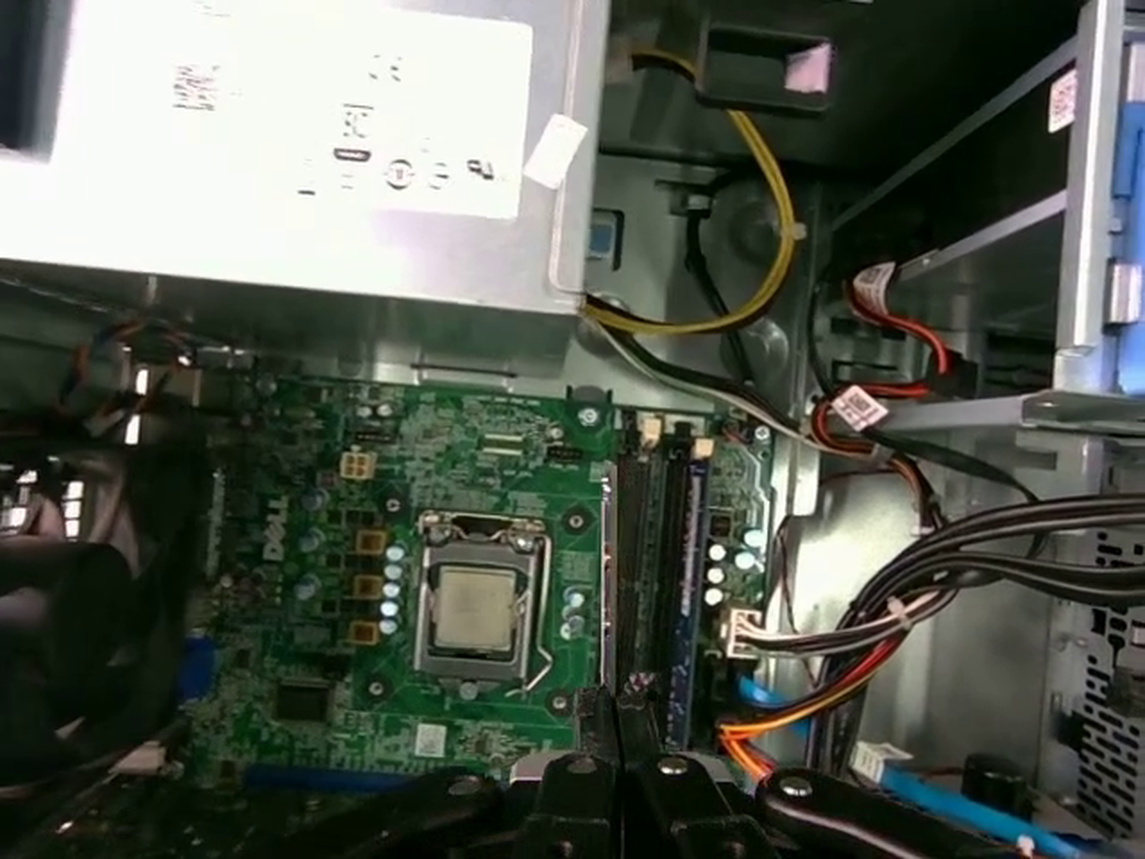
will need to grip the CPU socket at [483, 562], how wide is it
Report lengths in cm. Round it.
5 cm
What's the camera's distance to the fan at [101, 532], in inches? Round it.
8 in
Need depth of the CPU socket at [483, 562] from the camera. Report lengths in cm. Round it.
29 cm
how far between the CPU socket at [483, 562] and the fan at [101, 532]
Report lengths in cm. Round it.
13 cm
